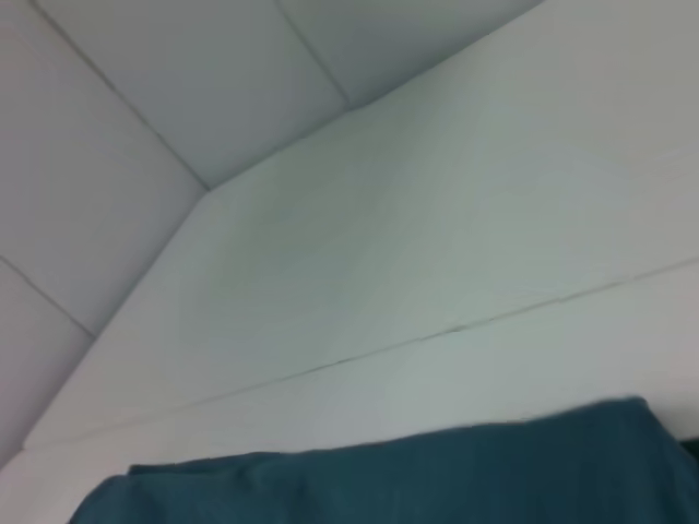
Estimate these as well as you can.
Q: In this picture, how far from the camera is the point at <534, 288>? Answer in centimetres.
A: About 46.6 cm
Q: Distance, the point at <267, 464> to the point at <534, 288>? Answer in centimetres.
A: About 24.3 cm
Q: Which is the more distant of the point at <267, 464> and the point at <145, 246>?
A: The point at <145, 246>
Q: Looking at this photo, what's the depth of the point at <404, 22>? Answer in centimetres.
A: About 95.4 cm
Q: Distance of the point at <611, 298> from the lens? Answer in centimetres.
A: About 41.3 cm
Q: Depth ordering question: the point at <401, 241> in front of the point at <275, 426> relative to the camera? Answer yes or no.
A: No
